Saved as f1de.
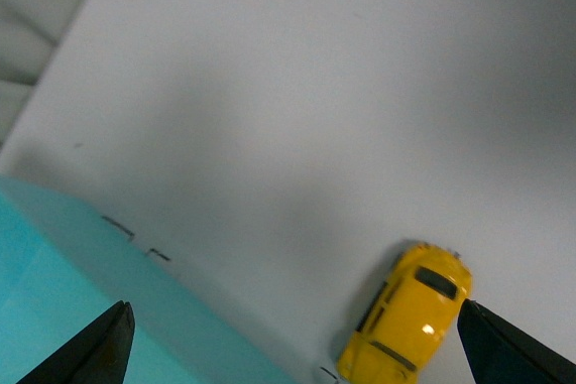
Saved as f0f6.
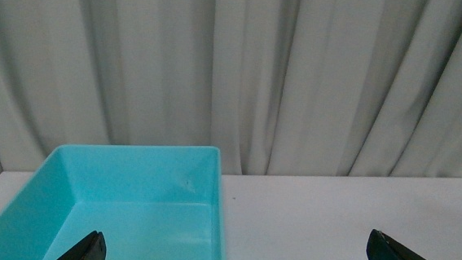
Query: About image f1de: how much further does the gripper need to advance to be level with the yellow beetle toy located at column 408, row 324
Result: about 8.7 centimetres
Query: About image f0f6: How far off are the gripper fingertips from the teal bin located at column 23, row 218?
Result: about 37.3 centimetres
